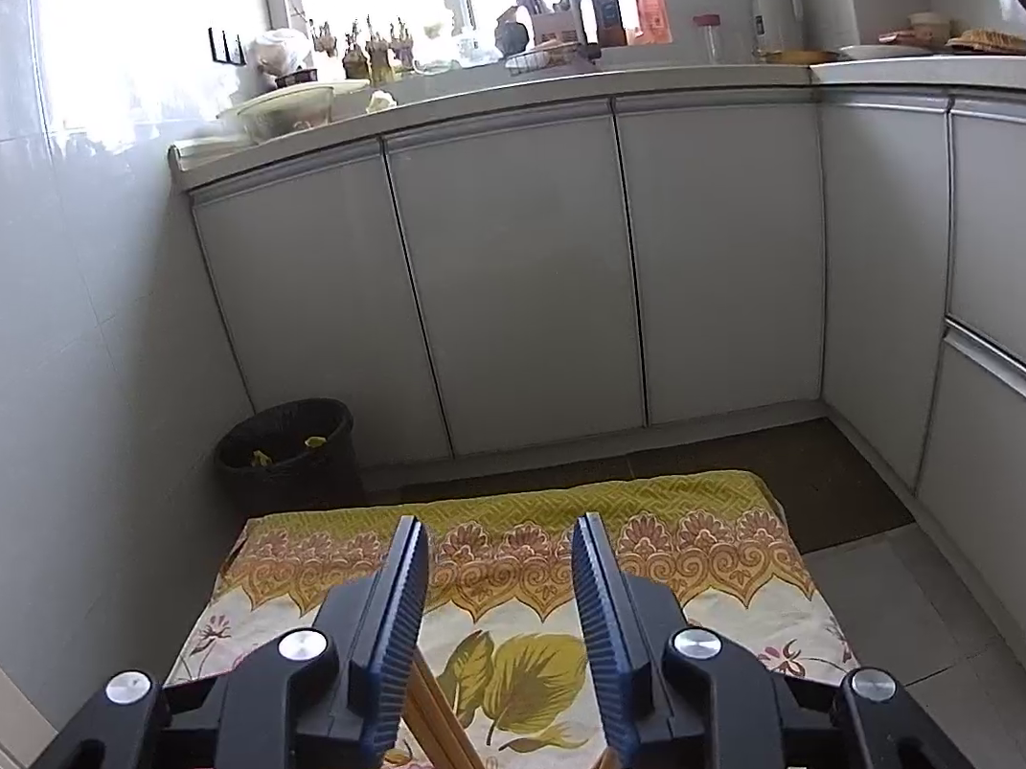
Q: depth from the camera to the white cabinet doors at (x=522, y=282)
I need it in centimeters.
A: Approximately 105.1 centimeters
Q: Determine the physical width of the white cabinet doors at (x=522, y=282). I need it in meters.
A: Approximately 0.394 meters
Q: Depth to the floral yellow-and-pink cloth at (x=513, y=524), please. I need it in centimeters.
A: Approximately 61.7 centimeters
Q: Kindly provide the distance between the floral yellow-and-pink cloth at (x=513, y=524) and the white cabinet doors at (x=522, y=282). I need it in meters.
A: Approximately 0.549 meters
